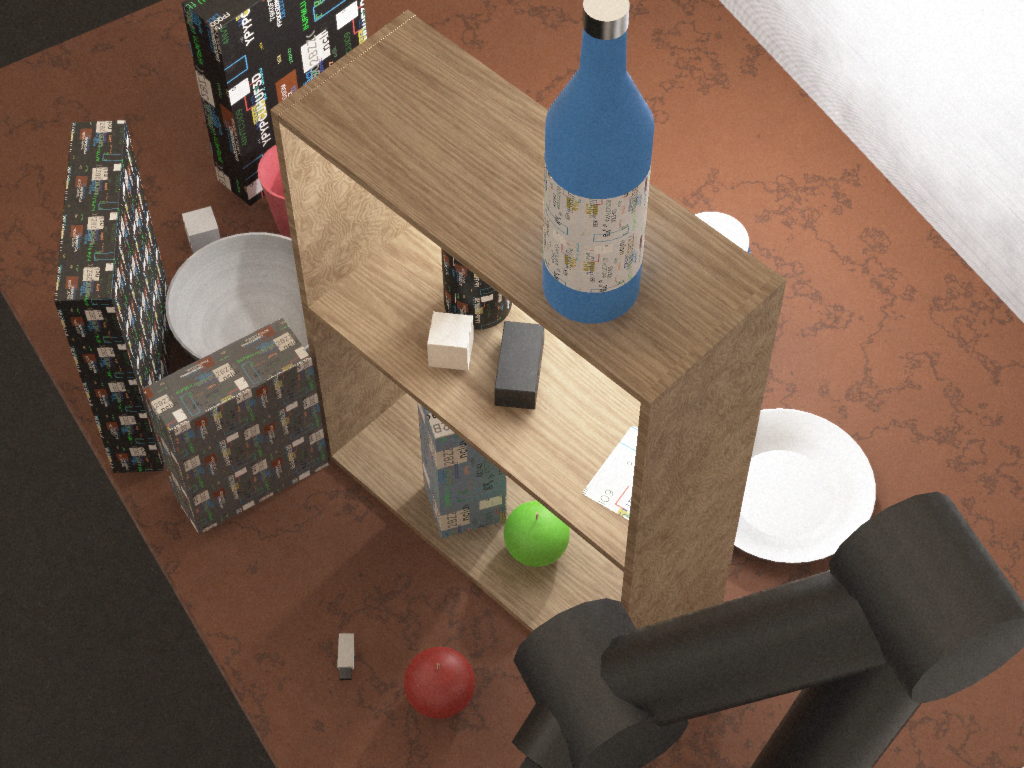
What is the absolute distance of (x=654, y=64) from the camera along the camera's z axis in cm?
234.0

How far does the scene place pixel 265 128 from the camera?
214.3 cm

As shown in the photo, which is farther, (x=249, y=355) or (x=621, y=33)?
(x=249, y=355)

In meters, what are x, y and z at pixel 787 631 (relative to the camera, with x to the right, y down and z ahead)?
(0.195, 0.175, 1.332)

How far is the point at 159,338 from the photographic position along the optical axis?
2029 mm

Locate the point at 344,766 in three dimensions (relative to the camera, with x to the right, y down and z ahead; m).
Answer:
(-0.163, 0.371, 1.828)

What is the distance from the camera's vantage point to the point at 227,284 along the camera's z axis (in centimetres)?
213.2

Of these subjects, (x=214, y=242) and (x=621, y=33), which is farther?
(x=214, y=242)

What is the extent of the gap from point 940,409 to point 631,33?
64.7cm

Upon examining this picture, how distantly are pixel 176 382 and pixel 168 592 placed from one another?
3.362ft

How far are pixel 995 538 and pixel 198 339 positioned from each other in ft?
2.908

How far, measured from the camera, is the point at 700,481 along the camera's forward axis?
161.7cm

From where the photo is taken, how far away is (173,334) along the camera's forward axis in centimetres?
211.4

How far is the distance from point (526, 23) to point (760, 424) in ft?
2.167

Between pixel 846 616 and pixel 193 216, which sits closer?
pixel 846 616

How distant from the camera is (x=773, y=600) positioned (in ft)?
4.436

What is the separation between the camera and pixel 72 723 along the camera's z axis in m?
2.677

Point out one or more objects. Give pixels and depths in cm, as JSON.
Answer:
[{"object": "box", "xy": [260, 70], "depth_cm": 207.0}]
